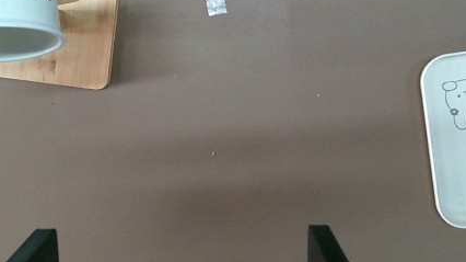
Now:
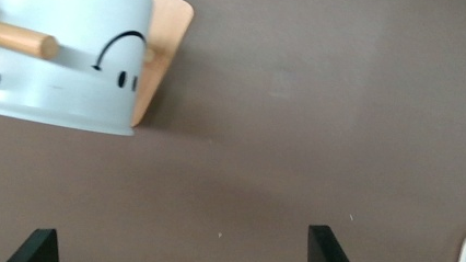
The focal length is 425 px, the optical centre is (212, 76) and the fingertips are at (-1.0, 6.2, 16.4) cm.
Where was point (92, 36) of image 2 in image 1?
out of view
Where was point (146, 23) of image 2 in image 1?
out of view
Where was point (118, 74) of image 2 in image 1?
out of view
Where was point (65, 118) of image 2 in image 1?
out of view
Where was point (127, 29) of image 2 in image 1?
out of view
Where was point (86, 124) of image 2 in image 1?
[13, 22]
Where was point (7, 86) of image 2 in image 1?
out of view
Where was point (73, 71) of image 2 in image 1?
out of view
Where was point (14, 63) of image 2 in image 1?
out of view
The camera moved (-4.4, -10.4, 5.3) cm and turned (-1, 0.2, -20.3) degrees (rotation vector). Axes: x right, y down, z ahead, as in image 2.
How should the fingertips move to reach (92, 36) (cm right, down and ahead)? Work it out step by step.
Same point in image 1: out of view, so can't triangulate
Depth ~ 21.5 cm
Right of the camera = (x - centre x) * depth / focal length = (92 - 212) * 21.5 / 425 = -6.1 cm
Down from the camera = (y - centre y) * depth / focal length = (36 - 76) * 21.5 / 425 = -2.0 cm
Offset = (right, down, depth) - fingertips = (-6.1, -2.0, 21.5) - (-1.0, 6.2, 16.4) = (-5.1, -8.2, 5.1) cm
Between the fingers? no
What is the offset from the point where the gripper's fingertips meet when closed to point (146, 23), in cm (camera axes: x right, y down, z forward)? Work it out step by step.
Same point in image 1: out of view, so can't triangulate
Depth ~ 24.8 cm
Right of the camera = (x - centre x) * depth / focal length = (146 - 212) * 24.8 / 425 = -3.9 cm
Down from the camera = (y - centre y) * depth / focal length = (23 - 76) * 24.8 / 425 = -3.1 cm
Offset = (right, down, depth) - fingertips = (-3.9, -3.1, 24.8) - (-1.0, 6.2, 16.4) = (-2.9, -9.3, 8.4) cm
Between the fingers? no
